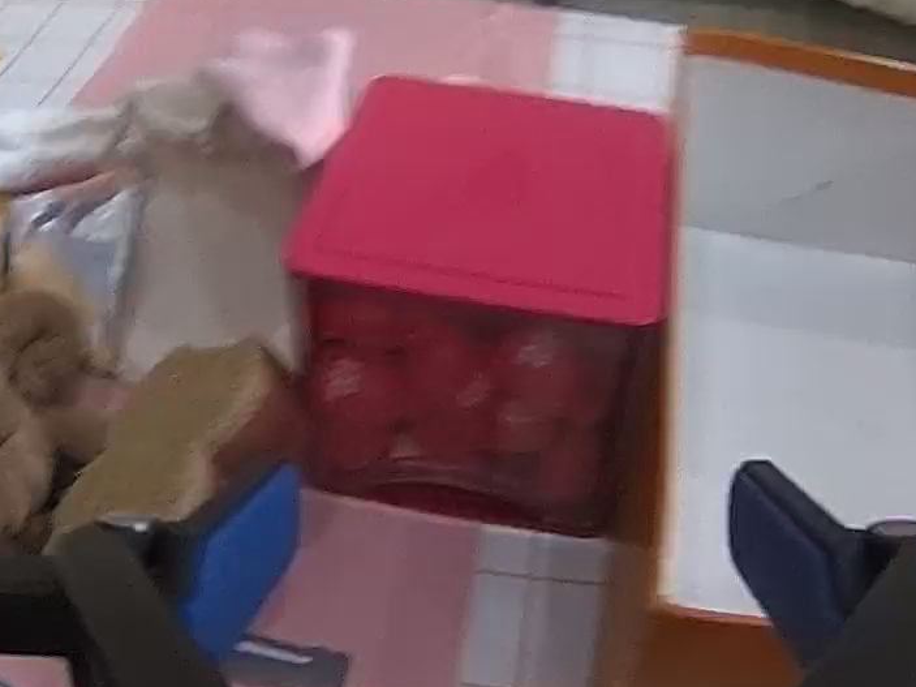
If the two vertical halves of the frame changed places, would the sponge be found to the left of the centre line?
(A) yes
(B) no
B

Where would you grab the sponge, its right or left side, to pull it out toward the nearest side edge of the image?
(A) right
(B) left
B

